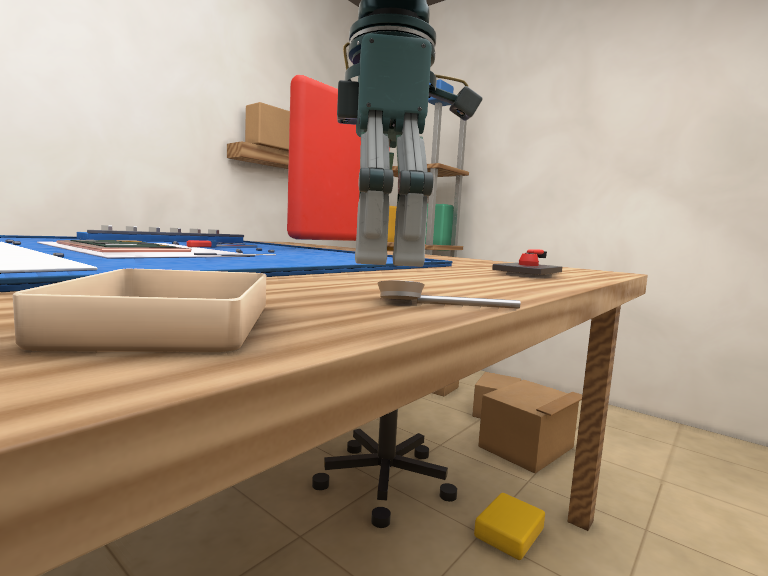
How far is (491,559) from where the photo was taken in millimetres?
1136

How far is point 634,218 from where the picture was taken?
2.137 m

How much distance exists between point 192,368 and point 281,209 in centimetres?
263.0

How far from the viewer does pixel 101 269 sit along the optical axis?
0.602 m

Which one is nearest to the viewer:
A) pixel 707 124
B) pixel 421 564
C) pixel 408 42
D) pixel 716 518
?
pixel 408 42

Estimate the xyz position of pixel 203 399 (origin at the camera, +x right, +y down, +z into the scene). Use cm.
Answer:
(-8.7, 5.4, 20.7)

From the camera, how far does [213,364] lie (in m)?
0.251

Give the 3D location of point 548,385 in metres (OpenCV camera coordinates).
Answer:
(0.940, 0.557, 2.465)

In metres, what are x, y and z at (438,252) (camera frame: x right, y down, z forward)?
(0.363, -0.236, 2.871)

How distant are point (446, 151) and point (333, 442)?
1.934 m

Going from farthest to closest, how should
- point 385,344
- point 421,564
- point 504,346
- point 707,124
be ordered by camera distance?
point 707,124 > point 421,564 > point 504,346 > point 385,344

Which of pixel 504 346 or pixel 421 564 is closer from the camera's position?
pixel 504 346

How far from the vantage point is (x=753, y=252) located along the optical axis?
186.2cm

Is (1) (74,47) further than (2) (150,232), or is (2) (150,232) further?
(1) (74,47)

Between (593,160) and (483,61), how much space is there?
91.7 cm

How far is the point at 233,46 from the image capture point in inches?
93.56

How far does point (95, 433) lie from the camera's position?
17.2 centimetres

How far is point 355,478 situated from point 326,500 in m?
0.152

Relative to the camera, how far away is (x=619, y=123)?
215.0 cm

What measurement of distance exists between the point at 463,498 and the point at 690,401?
1.367m

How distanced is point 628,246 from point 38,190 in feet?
8.863

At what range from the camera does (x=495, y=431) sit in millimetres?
1673

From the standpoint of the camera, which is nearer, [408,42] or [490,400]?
[408,42]
